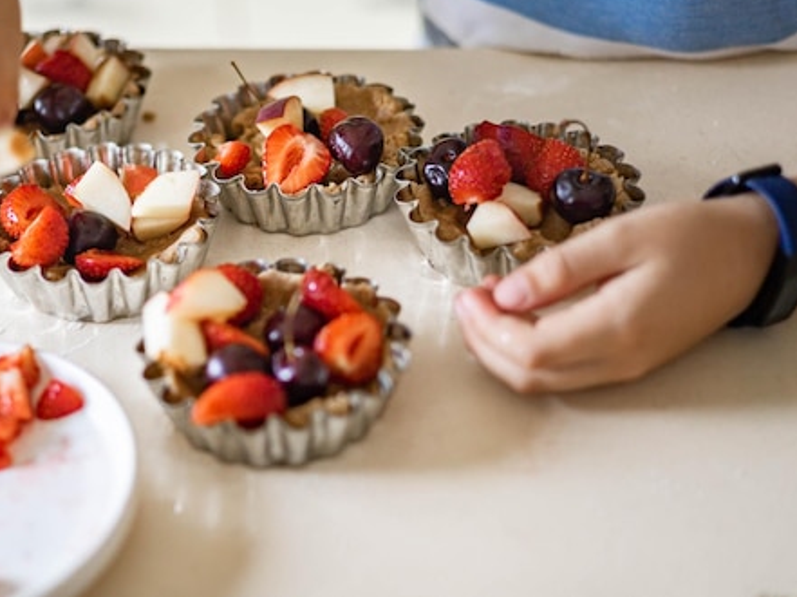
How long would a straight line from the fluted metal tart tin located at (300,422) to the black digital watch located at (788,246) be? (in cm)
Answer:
~20.0 cm
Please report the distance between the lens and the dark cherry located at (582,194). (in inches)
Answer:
~29.3 in
